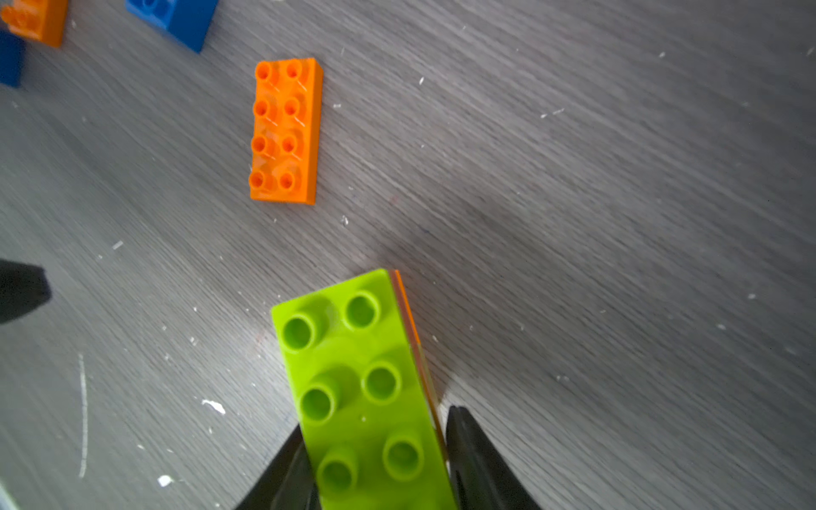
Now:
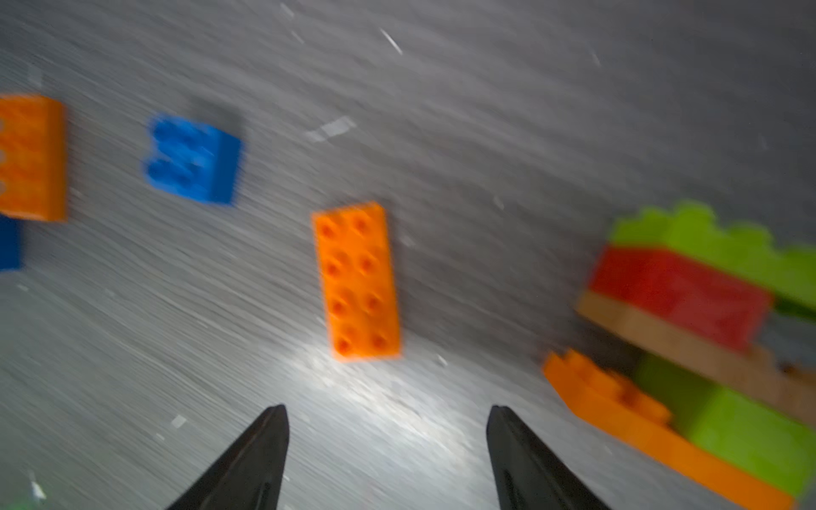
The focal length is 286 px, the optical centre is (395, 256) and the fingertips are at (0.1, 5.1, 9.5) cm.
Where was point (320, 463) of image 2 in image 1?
[225, 301]
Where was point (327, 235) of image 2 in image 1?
[264, 78]
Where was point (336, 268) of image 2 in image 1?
[265, 109]
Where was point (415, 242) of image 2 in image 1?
[341, 106]
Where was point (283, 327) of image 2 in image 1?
[218, 169]
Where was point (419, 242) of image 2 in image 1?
[345, 106]
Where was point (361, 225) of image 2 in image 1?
[293, 72]
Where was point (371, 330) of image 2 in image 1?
[283, 169]
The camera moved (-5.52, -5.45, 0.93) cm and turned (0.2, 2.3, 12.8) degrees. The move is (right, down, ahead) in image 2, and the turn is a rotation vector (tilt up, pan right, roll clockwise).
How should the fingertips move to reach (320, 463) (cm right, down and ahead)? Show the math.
Same point in image 1: (225, 301)
Lens distortion: small, but non-square pixels can throw off triangulation
Estimated depth ≈ 14.7 cm
Right of the camera ≈ -3.8 cm
Down from the camera ≈ 9.9 cm
Offset = (right, down, depth) - fingertips = (-3.8, 9.9, 14.7) - (0.1, 5.1, 9.5) = (-3.9, 4.8, 5.2) cm
Is that point where the fingertips would close? no
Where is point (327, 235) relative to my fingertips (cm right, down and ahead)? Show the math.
Same point in image 1: (264, 78)
Lens distortion: small, but non-square pixels can throw off triangulation
Estimated depth ≈ 12.6 cm
Right of the camera = (x - centre x) * depth / focal length = (327 - 395) * 12.6 / 286 = -3.0 cm
Down from the camera = (y - centre y) * depth / focal length = (235 - 256) * 12.6 / 286 = -0.9 cm
Offset = (right, down, depth) - fingertips = (-3.0, -0.9, 12.6) - (0.1, 5.1, 9.5) = (-3.1, -6.0, 3.1) cm
Is that point where the fingertips would close? no
